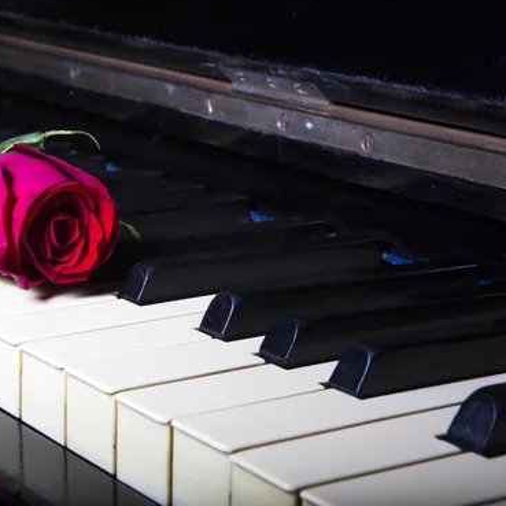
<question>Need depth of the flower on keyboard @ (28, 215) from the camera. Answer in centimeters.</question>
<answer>Roughly 53.4 centimeters from the viewpoint.</answer>
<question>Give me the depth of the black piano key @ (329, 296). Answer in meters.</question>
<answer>Close to 0.534 meters.</answer>
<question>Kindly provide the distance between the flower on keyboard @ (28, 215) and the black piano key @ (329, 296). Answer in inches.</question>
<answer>They're about 3.3 inches apart.</answer>
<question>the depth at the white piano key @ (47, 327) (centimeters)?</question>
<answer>52.6 centimeters.</answer>
